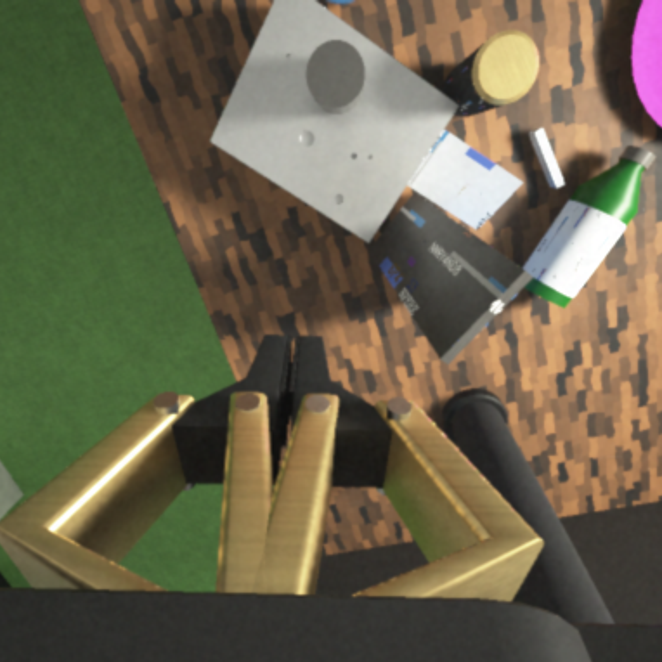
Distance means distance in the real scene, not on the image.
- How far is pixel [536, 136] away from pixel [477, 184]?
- Approx. 8 cm
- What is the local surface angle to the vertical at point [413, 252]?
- Approx. 13 degrees
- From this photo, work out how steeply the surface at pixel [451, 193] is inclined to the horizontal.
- Approx. 25 degrees
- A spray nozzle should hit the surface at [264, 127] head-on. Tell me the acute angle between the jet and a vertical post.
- Approx. 0 degrees
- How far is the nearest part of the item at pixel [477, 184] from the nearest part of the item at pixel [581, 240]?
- Approx. 6 cm
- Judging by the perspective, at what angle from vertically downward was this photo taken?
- Approx. 22 degrees
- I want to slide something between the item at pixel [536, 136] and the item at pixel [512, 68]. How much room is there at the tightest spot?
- Approx. 6 cm
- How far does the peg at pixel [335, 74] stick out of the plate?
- Approx. 6 cm
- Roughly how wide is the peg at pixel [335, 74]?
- Approx. 5 cm
